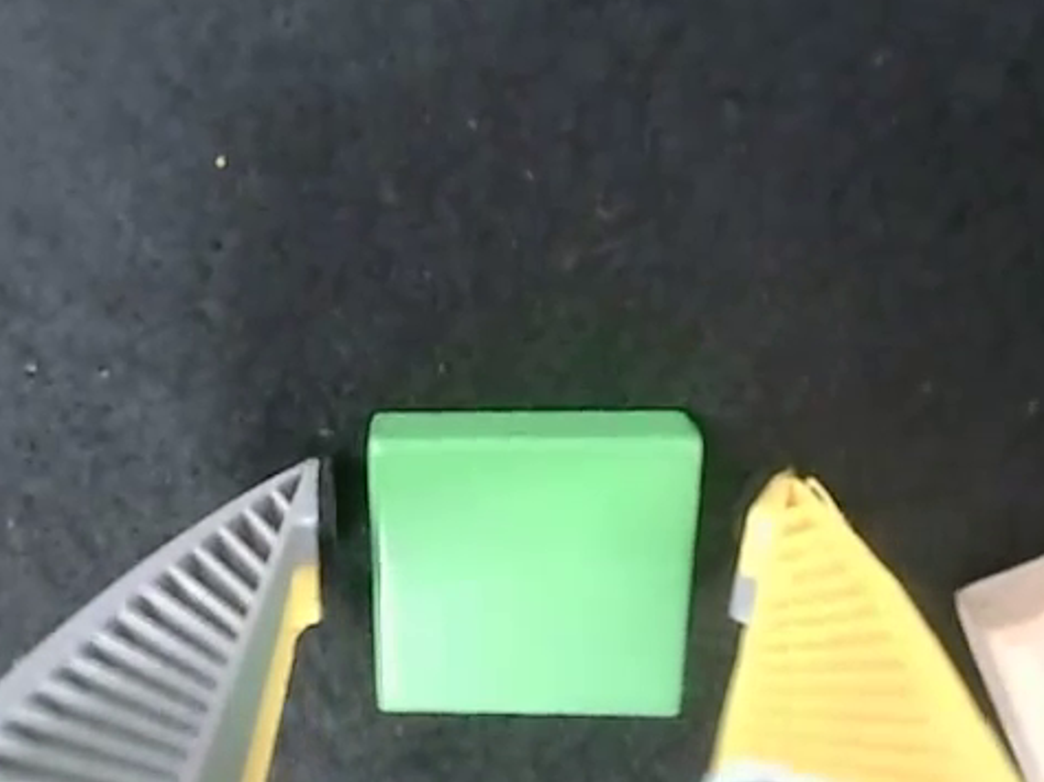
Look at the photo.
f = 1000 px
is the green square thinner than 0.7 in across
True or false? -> false
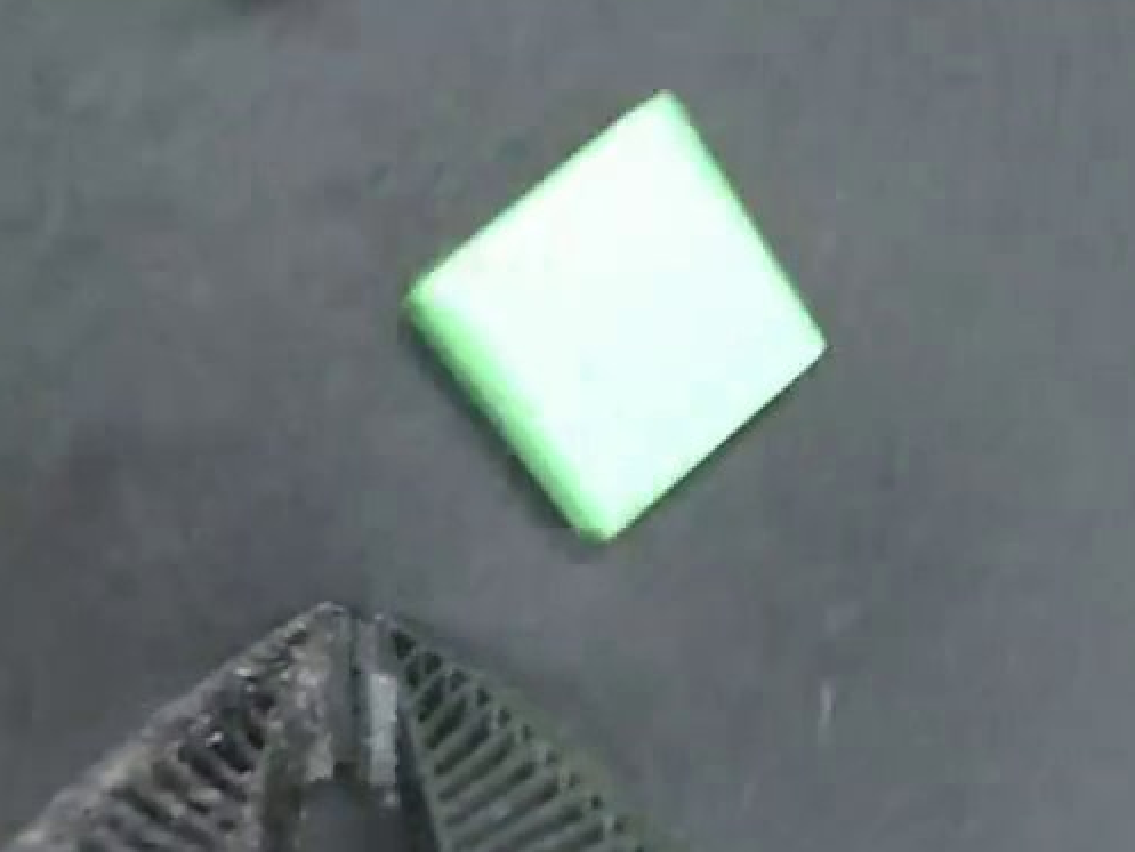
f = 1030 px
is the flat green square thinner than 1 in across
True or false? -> false
